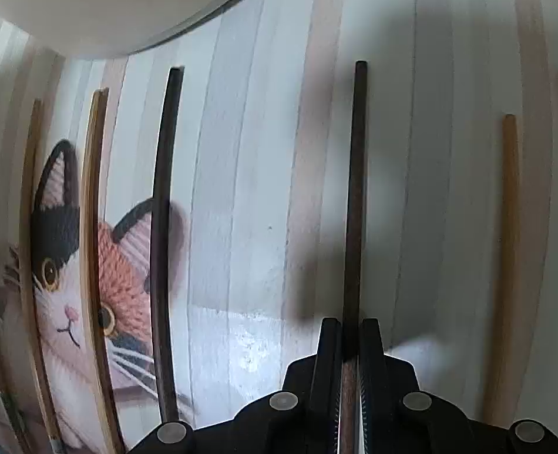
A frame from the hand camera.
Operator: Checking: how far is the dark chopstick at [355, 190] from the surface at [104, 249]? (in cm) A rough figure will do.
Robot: 11cm
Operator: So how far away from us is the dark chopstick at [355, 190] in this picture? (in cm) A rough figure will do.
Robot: 12cm
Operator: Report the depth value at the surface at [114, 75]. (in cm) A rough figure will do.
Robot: 14cm
